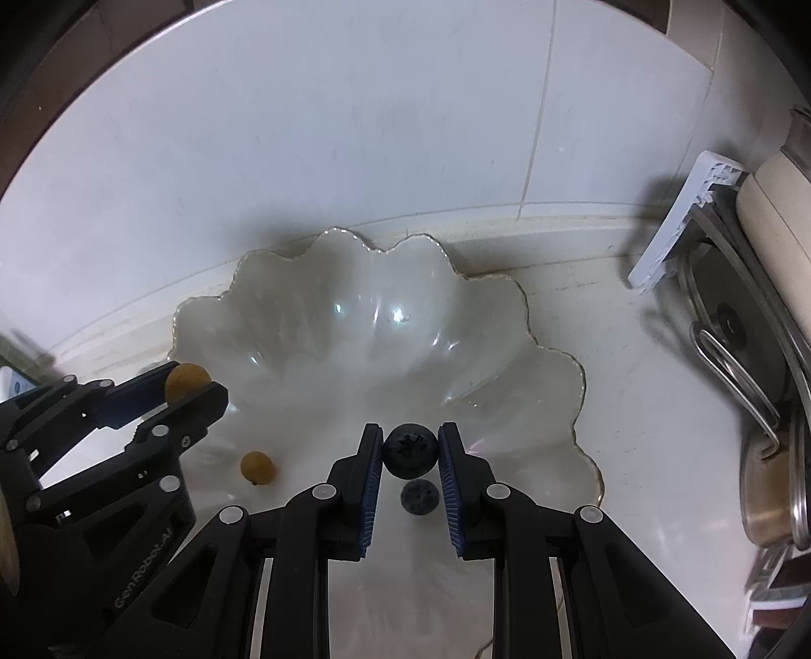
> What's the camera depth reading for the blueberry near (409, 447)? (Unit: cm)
11.0 cm
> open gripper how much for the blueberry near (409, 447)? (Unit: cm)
2.2 cm
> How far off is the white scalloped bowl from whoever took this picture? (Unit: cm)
22.5 cm
